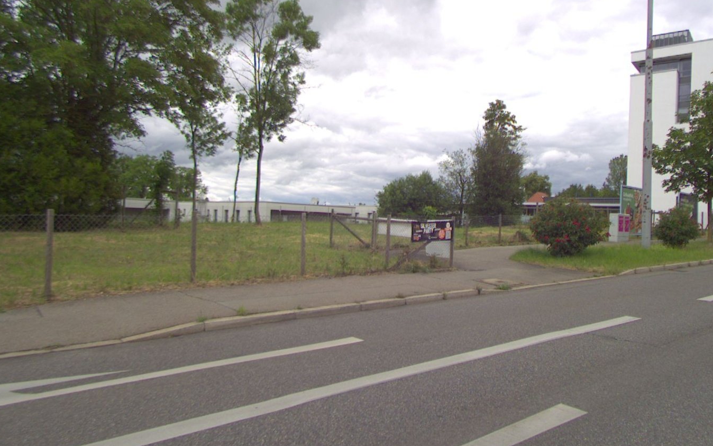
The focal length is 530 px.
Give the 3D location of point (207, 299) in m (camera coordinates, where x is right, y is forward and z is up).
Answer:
(-2.31, 8.36, -1.14)

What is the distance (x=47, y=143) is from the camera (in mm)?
21755

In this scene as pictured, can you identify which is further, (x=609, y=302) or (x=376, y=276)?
(x=376, y=276)

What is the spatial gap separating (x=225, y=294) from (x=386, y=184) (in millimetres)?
46554

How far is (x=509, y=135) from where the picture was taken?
206 feet

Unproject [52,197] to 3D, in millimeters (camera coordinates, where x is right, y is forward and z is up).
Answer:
(-11847, 21259, 980)

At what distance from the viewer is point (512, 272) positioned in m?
13.4

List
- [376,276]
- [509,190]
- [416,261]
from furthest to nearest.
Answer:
[509,190], [416,261], [376,276]

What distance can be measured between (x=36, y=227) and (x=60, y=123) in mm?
4430

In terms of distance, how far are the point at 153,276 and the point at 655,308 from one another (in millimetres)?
8683

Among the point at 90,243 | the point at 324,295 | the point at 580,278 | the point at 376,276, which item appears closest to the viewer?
the point at 324,295

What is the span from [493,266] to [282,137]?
19814mm

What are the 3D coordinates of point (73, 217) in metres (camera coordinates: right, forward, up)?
(-11.72, 22.57, 0.24)

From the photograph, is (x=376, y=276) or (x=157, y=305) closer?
(x=157, y=305)

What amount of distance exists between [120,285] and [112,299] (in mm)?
788

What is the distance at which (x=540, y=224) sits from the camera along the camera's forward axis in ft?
54.5

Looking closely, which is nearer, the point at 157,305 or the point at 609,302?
the point at 157,305

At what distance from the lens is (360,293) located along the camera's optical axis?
9263 millimetres

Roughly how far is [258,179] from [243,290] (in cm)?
2375

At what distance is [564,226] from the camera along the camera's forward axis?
16223 millimetres

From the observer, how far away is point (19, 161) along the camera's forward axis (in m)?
20.5

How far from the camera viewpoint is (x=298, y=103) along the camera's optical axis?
1321 inches

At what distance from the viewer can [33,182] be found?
70.1 ft
